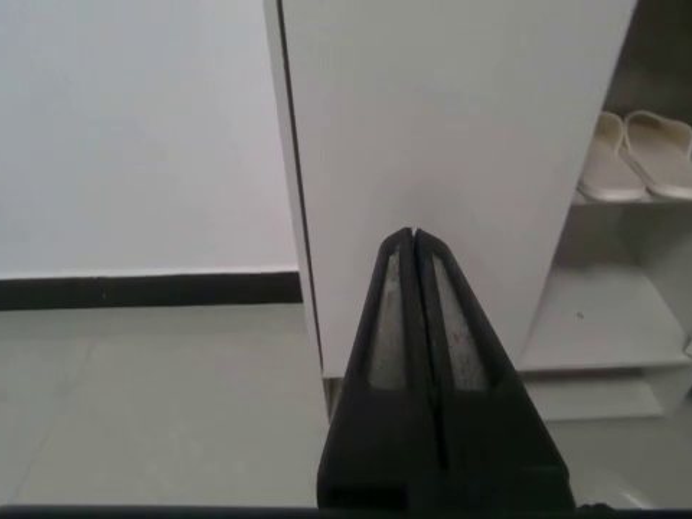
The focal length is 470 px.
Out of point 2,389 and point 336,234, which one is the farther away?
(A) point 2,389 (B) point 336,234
(A)
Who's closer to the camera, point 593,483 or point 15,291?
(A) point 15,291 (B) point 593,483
(B)
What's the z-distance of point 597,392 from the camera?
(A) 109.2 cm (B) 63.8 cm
(B)
